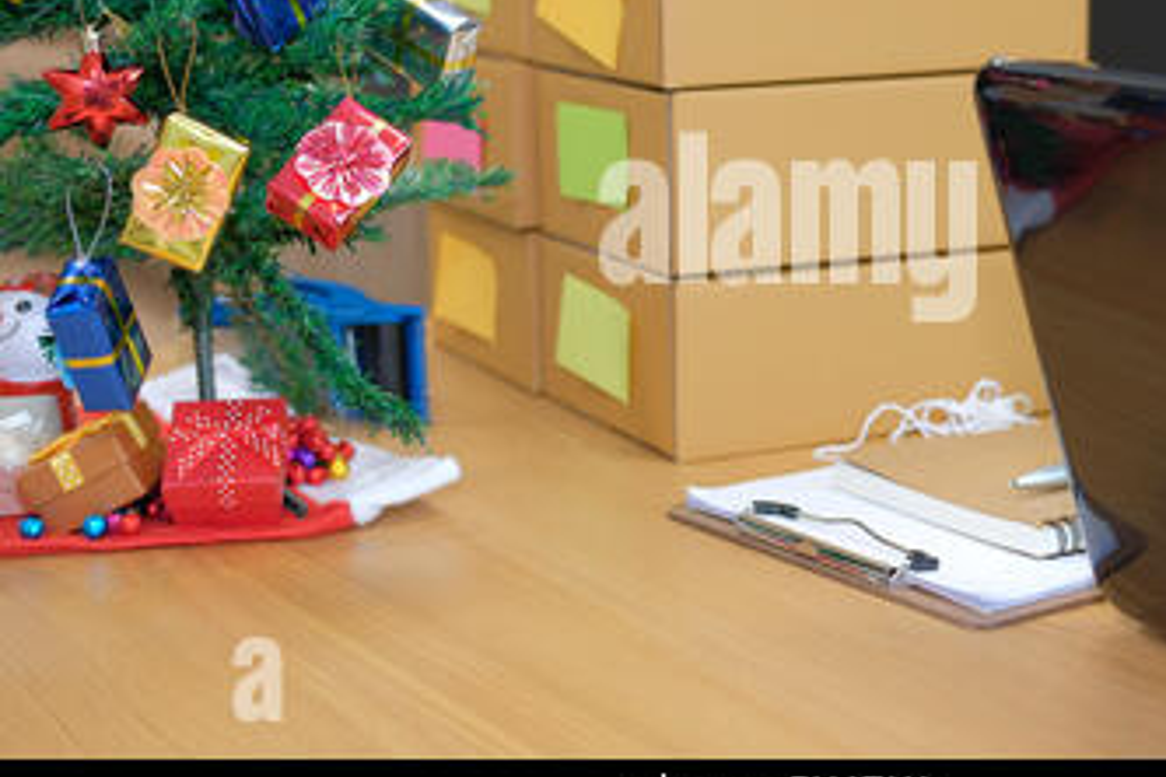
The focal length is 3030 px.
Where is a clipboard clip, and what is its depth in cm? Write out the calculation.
Pixel: (866, 530)
Edge pixels: (751, 505), (936, 568)
Apparent size = sqrt((936 - 751)^2 + (568 - 505)^2) = 195 px
True size ≈ 7.2 cm
Distance = focal length * true size / apparent size = 3030 * 7.2 / 195 = 111.9 cm
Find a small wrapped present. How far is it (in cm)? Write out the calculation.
Pixel: (183, 194)
Edge pixels: (159, 257), (208, 127)
Apparent size = sqrt((208 - 159)^2 + (257 - 127)^2) = 139 px
True size ≈ 5.2 cm
Distance = focal length * true size / apparent size = 3030 * 5.2 / 139 = 113.4 cm
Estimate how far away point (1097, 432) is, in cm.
100.7
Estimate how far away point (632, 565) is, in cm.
115.0
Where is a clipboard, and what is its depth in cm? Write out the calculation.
Pixel: (884, 589)
Edge pixels: (670, 516), (1094, 600)
Apparent size = sqrt((1094 - 670)^2 + (600 - 516)^2) = 432 px
True size ≈ 15.6 cm
Distance = focal length * true size / apparent size = 3030 * 15.6 / 432 = 109.4 cm
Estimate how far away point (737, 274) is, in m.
1.29
